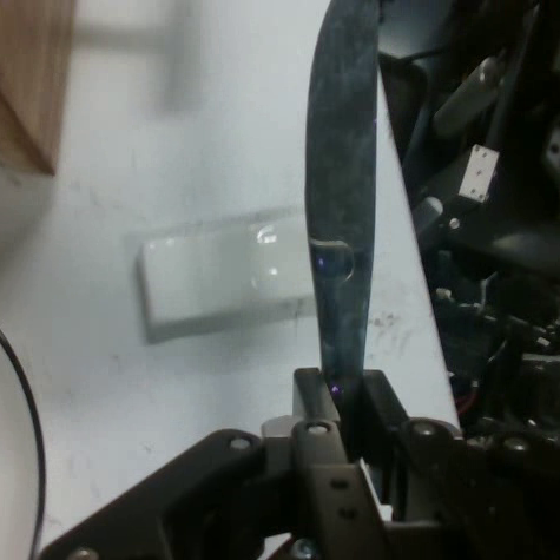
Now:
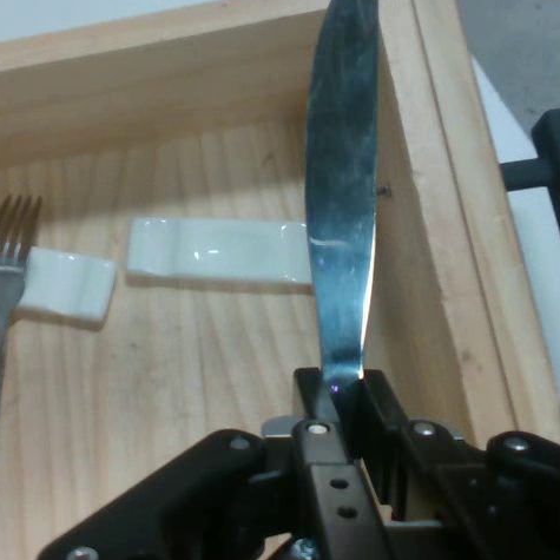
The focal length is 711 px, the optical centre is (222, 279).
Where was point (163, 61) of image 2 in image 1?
out of view
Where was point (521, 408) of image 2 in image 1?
out of view
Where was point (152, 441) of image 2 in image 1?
out of view
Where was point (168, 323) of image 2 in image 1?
out of view
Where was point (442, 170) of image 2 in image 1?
out of view
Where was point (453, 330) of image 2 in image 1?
out of view
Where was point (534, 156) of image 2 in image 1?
out of view
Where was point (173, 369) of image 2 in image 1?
out of view
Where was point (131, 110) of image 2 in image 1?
out of view
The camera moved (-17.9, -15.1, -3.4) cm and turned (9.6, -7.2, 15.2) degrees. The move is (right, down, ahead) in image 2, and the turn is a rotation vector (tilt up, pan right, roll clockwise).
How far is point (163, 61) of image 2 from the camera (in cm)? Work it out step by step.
In image 1: out of view, so can't triangulate
Depth ≈ 32.7 cm
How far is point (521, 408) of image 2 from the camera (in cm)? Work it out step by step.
In image 1: out of view, so can't triangulate
Depth ≈ 26.8 cm
